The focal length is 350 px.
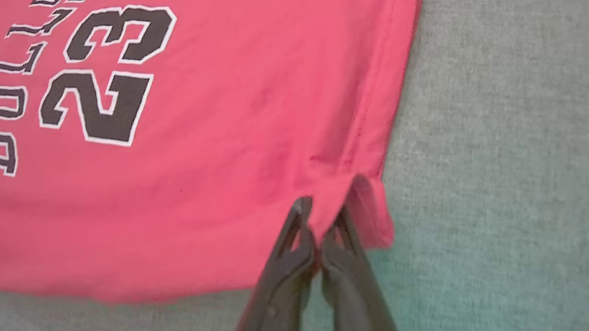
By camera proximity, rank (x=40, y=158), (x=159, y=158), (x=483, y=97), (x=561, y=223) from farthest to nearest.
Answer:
(x=40, y=158) → (x=159, y=158) → (x=483, y=97) → (x=561, y=223)

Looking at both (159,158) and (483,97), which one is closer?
(483,97)

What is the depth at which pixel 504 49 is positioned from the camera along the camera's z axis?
15.2 cm

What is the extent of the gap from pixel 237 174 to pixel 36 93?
0.158 metres

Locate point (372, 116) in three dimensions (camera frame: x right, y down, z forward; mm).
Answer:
(35, -22, 153)

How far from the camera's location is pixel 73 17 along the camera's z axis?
24.4 centimetres

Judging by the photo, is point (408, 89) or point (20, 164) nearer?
point (408, 89)

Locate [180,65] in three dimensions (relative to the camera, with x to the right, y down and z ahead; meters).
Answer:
(-0.063, -0.055, 0.196)

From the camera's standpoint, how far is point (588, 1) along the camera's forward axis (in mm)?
151

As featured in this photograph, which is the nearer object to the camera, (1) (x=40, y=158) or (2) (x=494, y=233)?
(2) (x=494, y=233)

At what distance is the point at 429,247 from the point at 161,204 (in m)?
0.126

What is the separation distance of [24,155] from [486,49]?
26.1 centimetres

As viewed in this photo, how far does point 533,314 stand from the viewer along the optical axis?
0.387 feet

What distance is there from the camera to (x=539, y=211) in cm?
12.7

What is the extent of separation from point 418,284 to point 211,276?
0.084 meters

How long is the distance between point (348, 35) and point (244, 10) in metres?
0.068

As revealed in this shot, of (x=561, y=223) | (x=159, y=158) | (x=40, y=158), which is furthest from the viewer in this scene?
(x=40, y=158)

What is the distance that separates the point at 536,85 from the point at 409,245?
3.49 inches

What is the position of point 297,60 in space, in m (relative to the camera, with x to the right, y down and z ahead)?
(0.002, -0.053, 0.175)

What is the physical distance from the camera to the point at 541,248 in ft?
0.404

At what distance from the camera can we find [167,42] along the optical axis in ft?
0.672

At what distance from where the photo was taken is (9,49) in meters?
0.256

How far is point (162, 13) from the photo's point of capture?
21.6cm
